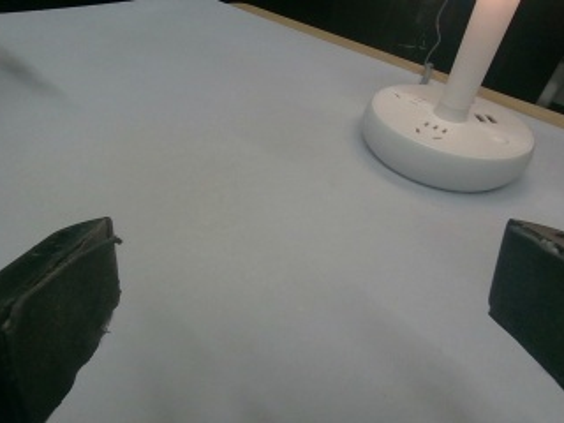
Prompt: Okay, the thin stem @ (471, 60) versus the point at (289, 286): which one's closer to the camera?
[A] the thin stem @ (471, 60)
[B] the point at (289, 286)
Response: B

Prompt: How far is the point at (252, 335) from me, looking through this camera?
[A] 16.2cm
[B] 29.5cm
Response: A

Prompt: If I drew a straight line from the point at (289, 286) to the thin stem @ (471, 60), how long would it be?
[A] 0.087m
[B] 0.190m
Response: B

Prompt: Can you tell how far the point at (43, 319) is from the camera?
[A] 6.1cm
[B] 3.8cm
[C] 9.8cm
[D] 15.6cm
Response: A

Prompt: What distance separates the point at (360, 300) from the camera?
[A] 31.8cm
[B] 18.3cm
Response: B

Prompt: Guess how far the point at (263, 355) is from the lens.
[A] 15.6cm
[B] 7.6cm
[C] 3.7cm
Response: A

